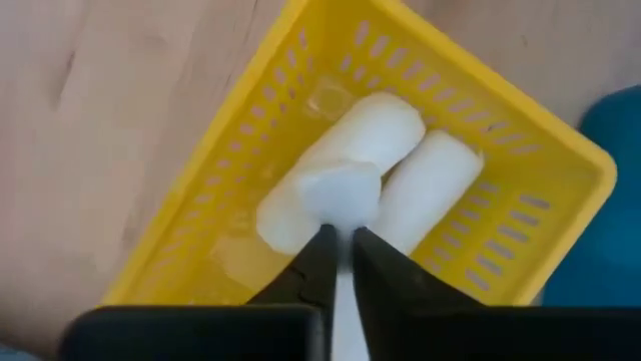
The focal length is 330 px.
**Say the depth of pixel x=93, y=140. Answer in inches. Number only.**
6.0

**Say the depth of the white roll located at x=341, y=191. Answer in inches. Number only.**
4.4

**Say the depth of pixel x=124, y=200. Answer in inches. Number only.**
6.1

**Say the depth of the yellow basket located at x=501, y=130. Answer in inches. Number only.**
4.5

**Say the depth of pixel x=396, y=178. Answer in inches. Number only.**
5.1

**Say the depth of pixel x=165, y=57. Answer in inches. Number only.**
5.7

